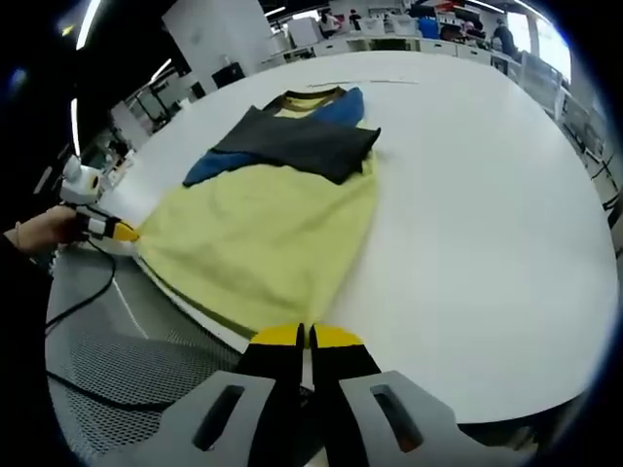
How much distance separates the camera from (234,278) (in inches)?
7.26

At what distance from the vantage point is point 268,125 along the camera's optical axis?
354 millimetres

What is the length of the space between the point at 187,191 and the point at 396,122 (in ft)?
1.220

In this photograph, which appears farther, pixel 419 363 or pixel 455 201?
pixel 455 201

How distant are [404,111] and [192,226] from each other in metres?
0.375

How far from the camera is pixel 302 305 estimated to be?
153mm

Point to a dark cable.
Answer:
[84,303]

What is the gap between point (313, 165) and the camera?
9.30 inches

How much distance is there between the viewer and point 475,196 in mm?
157

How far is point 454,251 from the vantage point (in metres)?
0.140

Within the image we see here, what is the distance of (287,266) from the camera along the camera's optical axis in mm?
176

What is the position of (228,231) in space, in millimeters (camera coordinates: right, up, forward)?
(-90, 3, 223)

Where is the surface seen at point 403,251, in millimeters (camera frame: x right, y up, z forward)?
(79, -14, 157)

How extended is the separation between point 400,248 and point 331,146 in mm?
149

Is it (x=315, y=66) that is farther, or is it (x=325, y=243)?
(x=315, y=66)

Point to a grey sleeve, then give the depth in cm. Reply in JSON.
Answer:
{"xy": [292, 146], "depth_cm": 26.7}

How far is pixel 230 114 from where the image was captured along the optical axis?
54.0cm

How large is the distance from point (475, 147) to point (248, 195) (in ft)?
1.025

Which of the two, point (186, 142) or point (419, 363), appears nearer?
point (419, 363)
